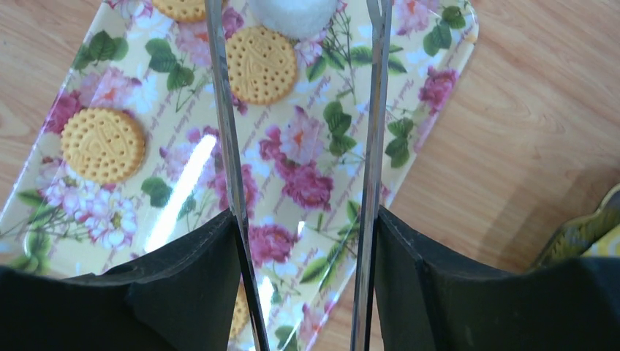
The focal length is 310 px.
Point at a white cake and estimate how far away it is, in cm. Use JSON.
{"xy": [295, 17], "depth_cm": 18.9}
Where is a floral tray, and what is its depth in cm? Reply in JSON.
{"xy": [80, 226], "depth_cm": 20.5}
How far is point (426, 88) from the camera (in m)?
0.219
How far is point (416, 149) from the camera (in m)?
0.210
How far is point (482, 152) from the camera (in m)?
0.232
